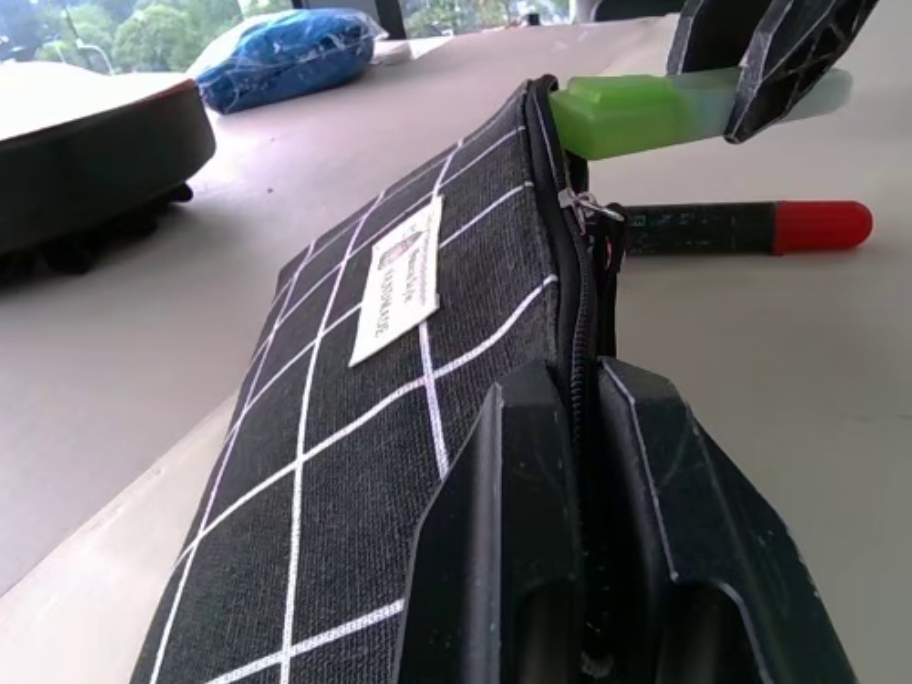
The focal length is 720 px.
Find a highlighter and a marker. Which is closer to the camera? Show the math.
Highlighter: pixel (652, 108), depth ≈ 19.0 cm
Marker: pixel (741, 230), depth ≈ 25.7 cm
Depths: 19.0 < 25.7
Answer: highlighter
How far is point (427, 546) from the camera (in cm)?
6.6
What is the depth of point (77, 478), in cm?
22.4
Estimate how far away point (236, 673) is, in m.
0.118
